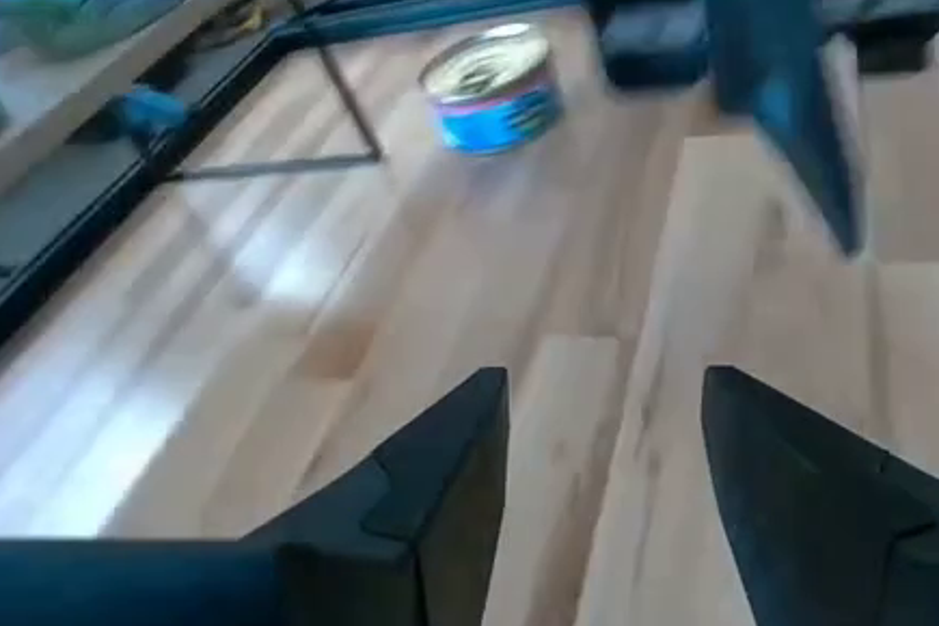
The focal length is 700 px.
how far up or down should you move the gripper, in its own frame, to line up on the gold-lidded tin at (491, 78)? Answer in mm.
Should be 26 millimeters up.

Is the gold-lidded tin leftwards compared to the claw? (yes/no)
yes

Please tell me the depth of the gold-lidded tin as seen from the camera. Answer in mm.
Estimated at 417 millimeters.

